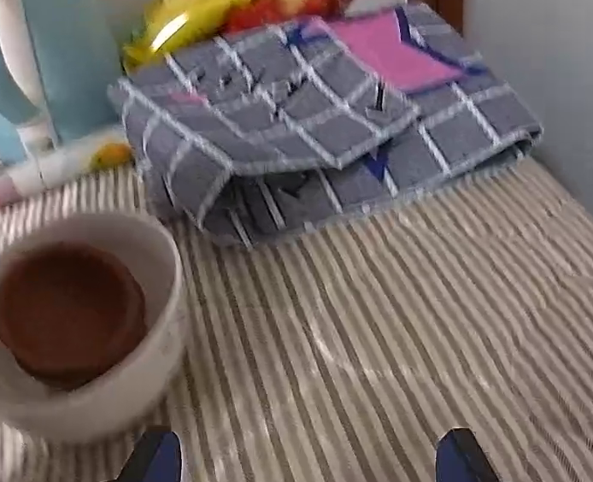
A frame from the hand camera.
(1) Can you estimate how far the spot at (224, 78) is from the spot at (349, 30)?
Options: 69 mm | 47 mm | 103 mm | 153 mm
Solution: 103 mm
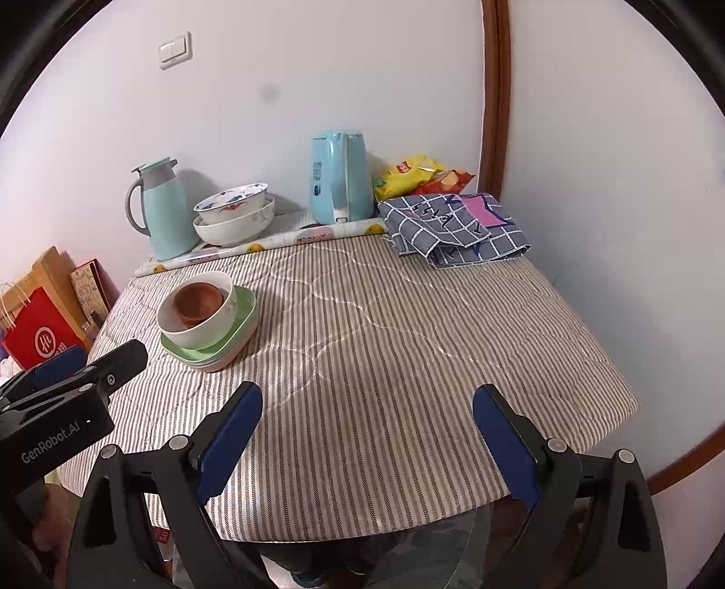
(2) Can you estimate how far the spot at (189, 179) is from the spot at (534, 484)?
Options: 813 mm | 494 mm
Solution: 813 mm
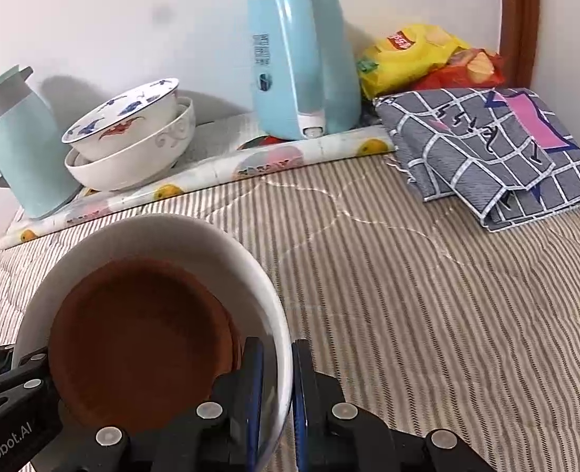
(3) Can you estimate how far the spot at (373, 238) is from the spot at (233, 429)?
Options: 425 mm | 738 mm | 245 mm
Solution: 245 mm
